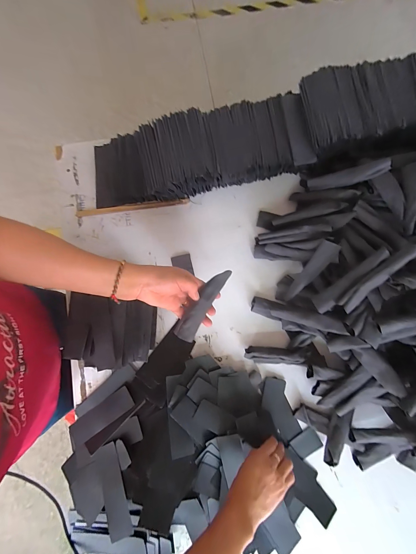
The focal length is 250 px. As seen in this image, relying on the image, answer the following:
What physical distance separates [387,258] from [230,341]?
33.5 cm

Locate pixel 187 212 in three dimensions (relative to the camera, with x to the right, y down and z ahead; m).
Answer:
(-0.049, -0.156, 0.608)

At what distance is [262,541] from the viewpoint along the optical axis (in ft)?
1.554

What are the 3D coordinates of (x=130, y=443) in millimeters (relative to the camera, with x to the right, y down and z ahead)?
(-154, 333, 499)

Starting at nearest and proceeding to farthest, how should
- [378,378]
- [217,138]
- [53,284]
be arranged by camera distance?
[53,284] → [378,378] → [217,138]

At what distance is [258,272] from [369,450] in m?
0.426

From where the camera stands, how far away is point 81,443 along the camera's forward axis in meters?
0.514

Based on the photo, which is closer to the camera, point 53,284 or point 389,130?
point 53,284

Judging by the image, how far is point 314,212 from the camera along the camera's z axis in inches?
20.41

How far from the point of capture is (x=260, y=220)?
1.973ft

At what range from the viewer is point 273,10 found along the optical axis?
169.8 centimetres

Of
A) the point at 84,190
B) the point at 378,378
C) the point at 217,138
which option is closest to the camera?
the point at 378,378

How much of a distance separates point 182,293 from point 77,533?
1.719 ft

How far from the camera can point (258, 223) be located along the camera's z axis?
60.2cm

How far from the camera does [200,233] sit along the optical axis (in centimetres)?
60.2

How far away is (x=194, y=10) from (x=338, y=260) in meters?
2.180

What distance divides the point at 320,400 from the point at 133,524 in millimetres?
431

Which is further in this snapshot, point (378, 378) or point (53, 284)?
point (378, 378)

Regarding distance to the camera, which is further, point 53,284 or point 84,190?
point 84,190

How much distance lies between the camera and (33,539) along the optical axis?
110.6 centimetres

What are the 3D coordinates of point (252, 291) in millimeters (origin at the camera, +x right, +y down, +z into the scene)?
(101, 34, 572)

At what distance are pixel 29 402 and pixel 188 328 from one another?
0.802 feet

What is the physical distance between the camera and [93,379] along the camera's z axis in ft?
1.787
